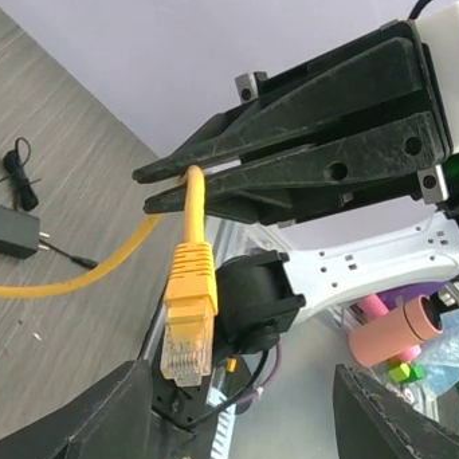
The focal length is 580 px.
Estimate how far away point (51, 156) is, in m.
0.63
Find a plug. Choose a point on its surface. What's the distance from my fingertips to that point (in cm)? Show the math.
Where the fingertips would meet: pixel (237, 368), depth ≈ 14.9 cm
Plug: pixel (6, 228), depth ≈ 50.4 cm
Ahead = object depth − fingertip depth = 50.4 − 14.9 = 35.5 cm
Right of the fingertips ≈ -20.9 cm
Down from the fingertips ≈ -7.8 cm
Straight-line distance = √(ahead² + right² + down²) = √(35.5² + (-20.9)² + (-7.8)²) = 41.9 cm
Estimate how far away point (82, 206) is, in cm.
62.6
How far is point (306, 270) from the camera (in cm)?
57.2
